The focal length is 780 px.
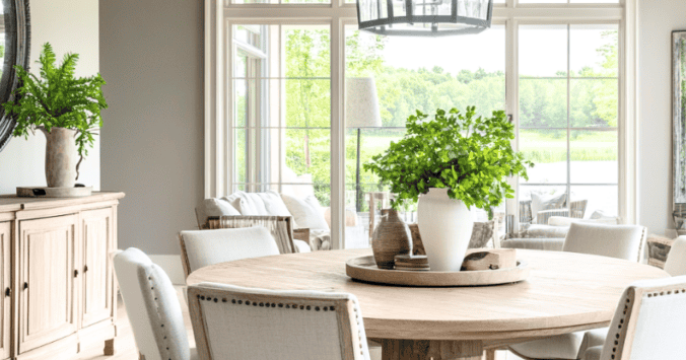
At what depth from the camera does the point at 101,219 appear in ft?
15.0

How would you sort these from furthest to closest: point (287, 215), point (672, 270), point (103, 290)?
1. point (287, 215)
2. point (103, 290)
3. point (672, 270)

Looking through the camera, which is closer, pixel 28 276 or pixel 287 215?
pixel 28 276

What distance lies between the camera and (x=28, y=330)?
152 inches

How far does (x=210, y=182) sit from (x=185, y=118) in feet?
1.95

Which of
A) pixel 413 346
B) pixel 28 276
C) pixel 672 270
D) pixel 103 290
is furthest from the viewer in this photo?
pixel 103 290

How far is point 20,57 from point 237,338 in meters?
3.27

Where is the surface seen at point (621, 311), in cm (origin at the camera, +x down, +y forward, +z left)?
(32, 187, -68)

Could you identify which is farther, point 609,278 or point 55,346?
point 55,346

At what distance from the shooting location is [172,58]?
6.82 meters

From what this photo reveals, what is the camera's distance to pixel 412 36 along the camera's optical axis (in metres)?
3.02

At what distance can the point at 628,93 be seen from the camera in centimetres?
631

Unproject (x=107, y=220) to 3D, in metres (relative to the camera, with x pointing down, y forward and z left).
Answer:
(0.23, 4.65, 1.36)

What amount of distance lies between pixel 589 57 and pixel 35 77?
4304mm

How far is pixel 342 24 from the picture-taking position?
6.72m

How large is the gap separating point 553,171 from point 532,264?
12.1ft

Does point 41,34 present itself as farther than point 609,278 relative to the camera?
Yes

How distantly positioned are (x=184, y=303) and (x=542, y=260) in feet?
11.9

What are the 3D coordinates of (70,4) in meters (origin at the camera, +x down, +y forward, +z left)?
(-1.13, 5.16, 1.74)

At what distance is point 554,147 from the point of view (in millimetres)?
6514

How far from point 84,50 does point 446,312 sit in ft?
13.1

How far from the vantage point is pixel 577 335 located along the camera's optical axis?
313 cm

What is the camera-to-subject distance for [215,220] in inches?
216
